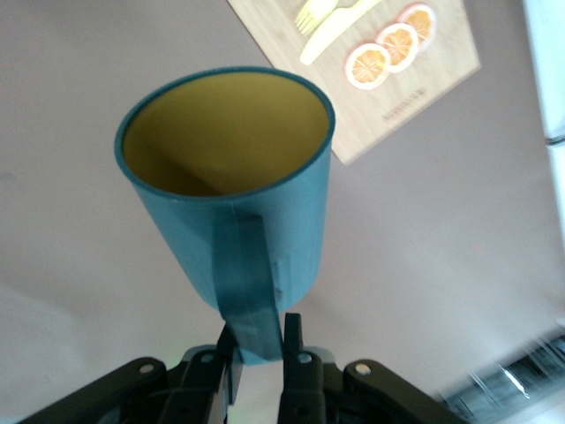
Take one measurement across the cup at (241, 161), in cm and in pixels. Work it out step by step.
Real size ≈ 10.8 cm
Opposite edges: (188, 76), (315, 280)
Size in the image = √((315 − 188)² + (280 − 76)²) = 240 px
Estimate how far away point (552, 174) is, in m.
0.68
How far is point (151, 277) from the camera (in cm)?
59.2
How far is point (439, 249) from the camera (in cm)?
73.0
